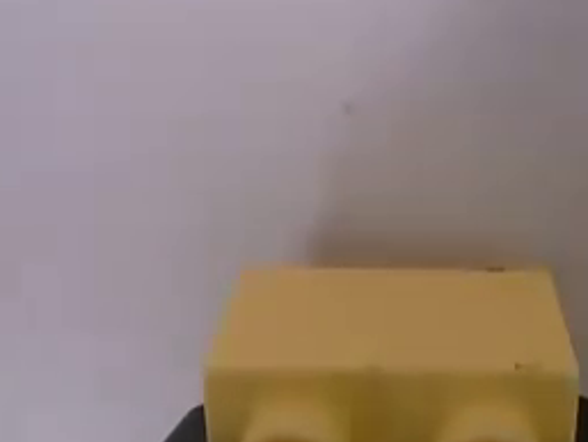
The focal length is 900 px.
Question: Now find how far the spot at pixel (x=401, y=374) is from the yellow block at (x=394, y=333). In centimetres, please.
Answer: About 0.6 cm

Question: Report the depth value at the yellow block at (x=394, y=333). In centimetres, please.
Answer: About 8.2 cm

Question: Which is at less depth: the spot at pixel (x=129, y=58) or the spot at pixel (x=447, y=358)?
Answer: The spot at pixel (x=447, y=358)

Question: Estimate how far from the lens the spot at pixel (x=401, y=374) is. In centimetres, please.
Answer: About 7.6 cm

